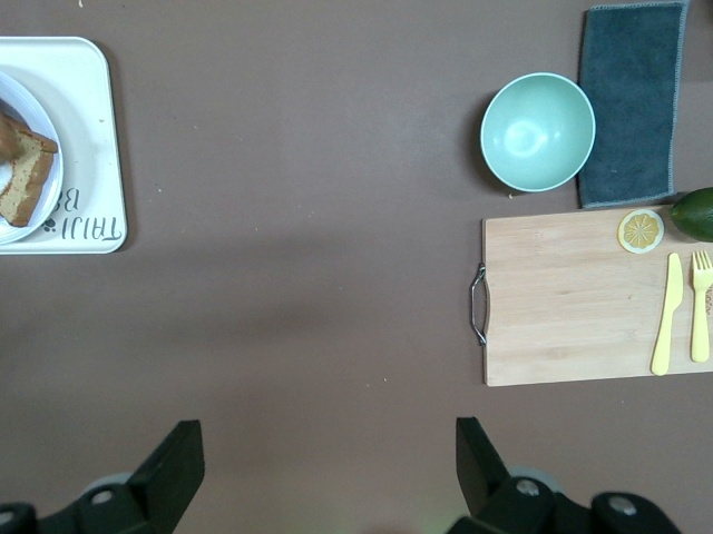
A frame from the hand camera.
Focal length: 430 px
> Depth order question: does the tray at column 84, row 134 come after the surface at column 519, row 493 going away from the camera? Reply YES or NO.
YES
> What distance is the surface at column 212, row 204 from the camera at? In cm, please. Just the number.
56.6
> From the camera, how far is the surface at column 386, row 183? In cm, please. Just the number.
56.0
